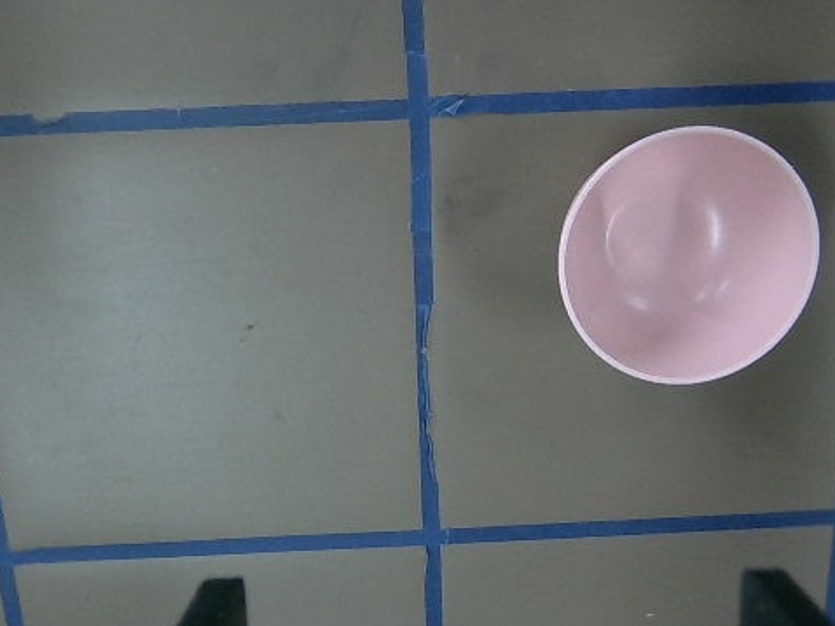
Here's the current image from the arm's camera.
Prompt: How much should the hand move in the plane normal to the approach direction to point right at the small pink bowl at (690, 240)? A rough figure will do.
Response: 12 cm to the right and 6 cm up

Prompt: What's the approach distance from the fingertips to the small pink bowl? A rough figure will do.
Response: 27 cm

